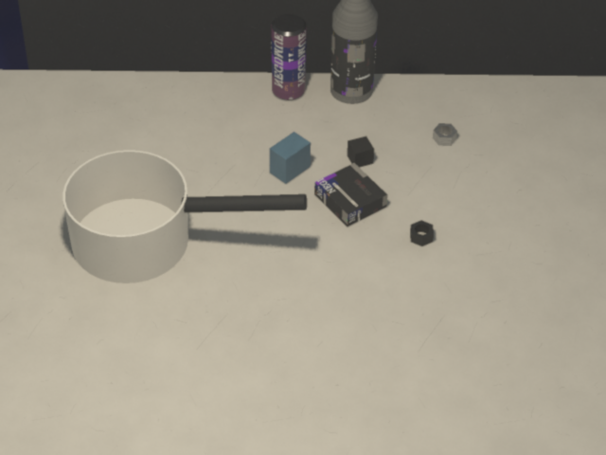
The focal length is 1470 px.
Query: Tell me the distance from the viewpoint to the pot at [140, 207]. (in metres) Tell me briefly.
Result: Looks like 2.12 m.
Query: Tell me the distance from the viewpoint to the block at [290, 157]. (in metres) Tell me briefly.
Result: Looks like 2.13 m.
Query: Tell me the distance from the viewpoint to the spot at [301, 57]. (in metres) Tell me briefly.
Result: Looks like 2.24 m.
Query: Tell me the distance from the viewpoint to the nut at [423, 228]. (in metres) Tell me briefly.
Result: Looks like 2.09 m.
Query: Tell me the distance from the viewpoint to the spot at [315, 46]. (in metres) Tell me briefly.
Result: Looks like 2.71 m.
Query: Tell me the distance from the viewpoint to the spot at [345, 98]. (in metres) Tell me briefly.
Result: Looks like 2.28 m.
